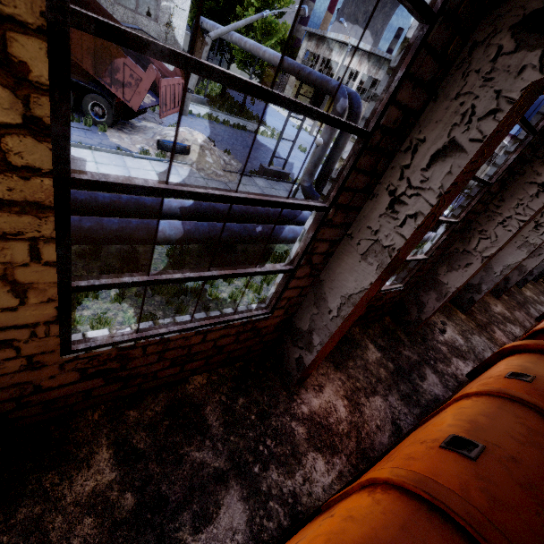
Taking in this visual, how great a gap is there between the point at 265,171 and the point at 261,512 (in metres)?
14.1

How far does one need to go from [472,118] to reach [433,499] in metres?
3.91

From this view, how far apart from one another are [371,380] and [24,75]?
7147mm

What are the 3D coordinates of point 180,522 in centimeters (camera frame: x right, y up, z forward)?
(-112, -305, 357)

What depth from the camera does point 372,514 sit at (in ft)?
9.28

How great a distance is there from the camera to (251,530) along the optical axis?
3.79m

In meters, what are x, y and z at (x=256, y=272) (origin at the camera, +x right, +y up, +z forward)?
(-0.21, 0.00, 3.88)

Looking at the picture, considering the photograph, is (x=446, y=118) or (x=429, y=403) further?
(x=429, y=403)

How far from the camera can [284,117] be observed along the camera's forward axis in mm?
36170

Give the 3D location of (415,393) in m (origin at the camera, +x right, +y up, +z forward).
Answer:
(3.45, -2.90, 6.89)

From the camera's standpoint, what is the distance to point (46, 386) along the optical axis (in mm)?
3305

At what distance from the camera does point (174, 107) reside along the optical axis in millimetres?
12959

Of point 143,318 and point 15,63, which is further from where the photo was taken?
point 143,318

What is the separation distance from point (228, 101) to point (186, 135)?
18.3m

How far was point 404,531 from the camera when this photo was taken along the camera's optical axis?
260 cm

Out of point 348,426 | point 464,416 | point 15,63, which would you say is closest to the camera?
point 15,63

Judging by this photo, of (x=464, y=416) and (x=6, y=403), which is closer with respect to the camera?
(x=6, y=403)

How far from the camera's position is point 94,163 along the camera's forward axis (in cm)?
992

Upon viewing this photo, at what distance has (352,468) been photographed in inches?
201

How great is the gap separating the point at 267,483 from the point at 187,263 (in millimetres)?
5377

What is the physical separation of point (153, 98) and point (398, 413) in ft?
51.0

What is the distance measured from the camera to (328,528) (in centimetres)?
286

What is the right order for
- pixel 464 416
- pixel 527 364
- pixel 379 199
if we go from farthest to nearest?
pixel 527 364 > pixel 464 416 > pixel 379 199
